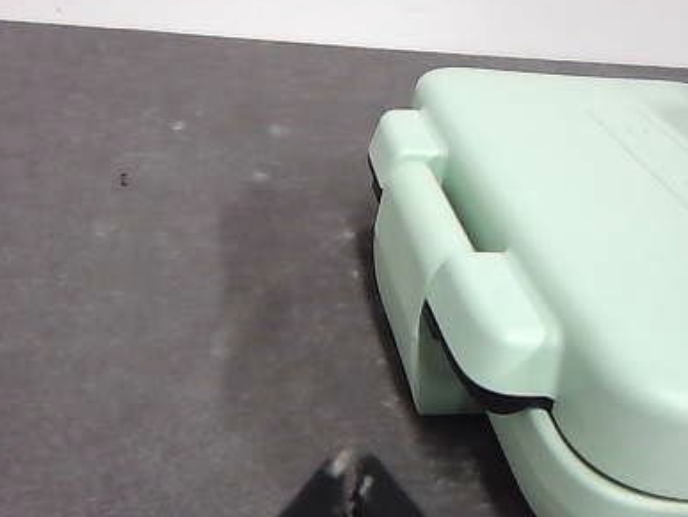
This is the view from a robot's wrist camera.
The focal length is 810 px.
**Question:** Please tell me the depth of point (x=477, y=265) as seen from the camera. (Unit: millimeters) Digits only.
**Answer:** 255

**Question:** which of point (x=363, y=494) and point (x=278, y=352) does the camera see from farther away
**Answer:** point (x=278, y=352)

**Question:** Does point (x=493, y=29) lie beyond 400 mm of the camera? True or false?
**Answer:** True.

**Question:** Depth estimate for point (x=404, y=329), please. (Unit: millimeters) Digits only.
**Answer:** 308

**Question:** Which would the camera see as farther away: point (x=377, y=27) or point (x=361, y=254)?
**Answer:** point (x=377, y=27)

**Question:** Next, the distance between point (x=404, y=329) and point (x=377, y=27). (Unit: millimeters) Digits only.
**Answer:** 457

